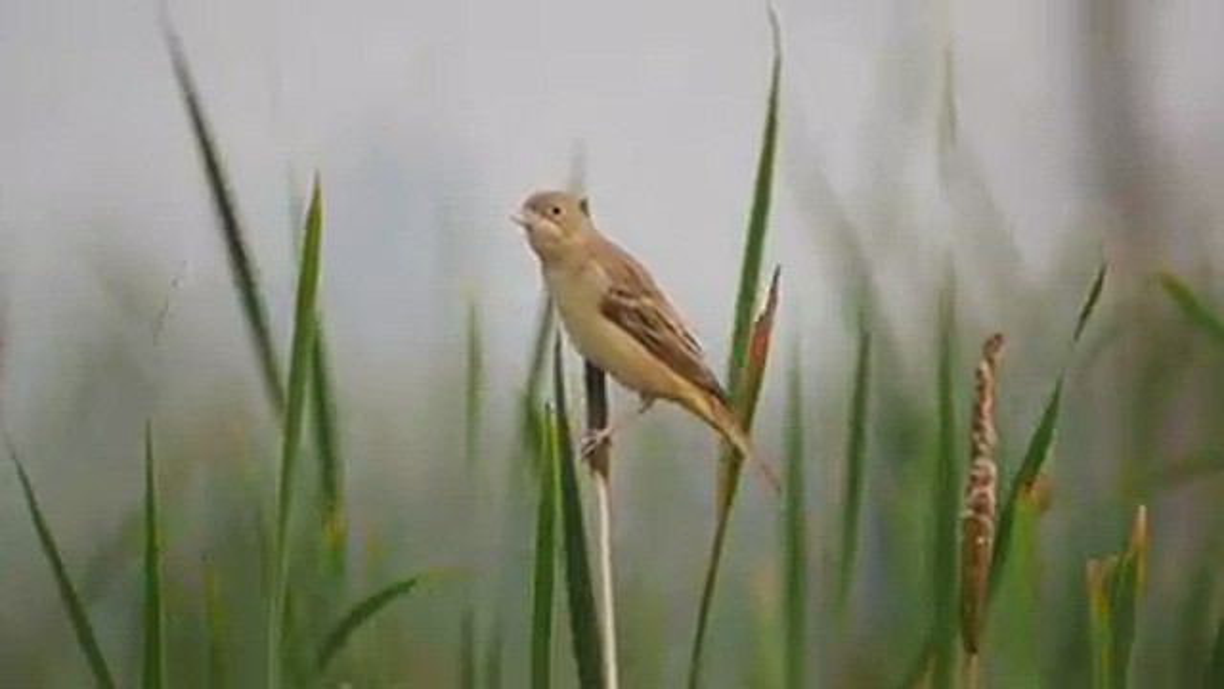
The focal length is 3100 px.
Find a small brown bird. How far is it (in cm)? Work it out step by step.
Location: (624, 318)
Endpoints: (528, 200), (777, 487)
Apparent size = √((777 − 528)² + (487 − 200)²) = 380 px
Real size ≈ 17.3 cm
Depth = focal length × real size / apparent size = 3100 × 17.3 / 380 = 141.1 cm
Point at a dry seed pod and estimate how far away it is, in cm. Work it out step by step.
Location: (980, 502)
Endpoints: (968, 651), (995, 333)
Apparent size = √((995 − 968)² + (651 − 333)²) = 319 px
Real size ≈ 14.0 cm
Depth = focal length × real size / apparent size = 3100 × 14.0 / 319 = 136.1 cm
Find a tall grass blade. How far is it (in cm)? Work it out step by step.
Location: (228, 226)
Endpoints: (167, 23), (282, 410)
Apparent size = √((282 − 167)² + (410 − 23)²) = 404 px
Real size ≈ 18.4 cm
Depth = focal length × real size / apparent size = 3100 × 18.4 / 404 = 141.2 cm
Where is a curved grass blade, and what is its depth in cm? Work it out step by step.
Location: (741, 335)
Endpoints: (695, 686), (775, 14)
Apparent size = √((775 − 695)² + (686 − 14)²) = 677 px
Real size ≈ 31.3 cm
Depth = focal length × real size / apparent size = 3100 × 31.3 / 677 = 143.3 cm
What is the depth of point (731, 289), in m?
1.434
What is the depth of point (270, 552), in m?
1.400
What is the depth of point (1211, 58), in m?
1.497
